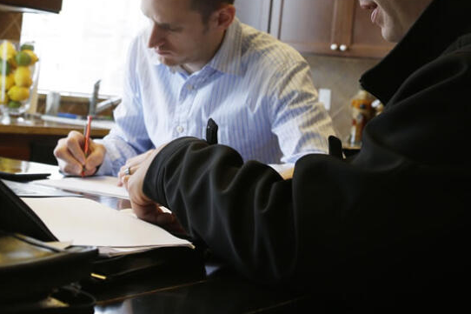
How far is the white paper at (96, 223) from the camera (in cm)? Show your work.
Opposite edges: (38, 218), (187, 240)
True size: about 18.1 cm
Apparent size = sqrt((187 - 38)^2 + (240 - 218)^2) = 151 px
Focal length: about 860 px
Distance from the camera = focal length * true size / apparent size = 860 * 18.1 / 151 = 103.1 cm
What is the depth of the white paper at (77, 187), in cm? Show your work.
Opposite edges: (37, 182), (128, 193)
True size: about 16.1 cm
Apparent size = sqrt((128 - 37)^2 + (193 - 182)^2) = 92 px
Distance from the camera = focal length * true size / apparent size = 860 * 16.1 / 92 = 150.5 cm
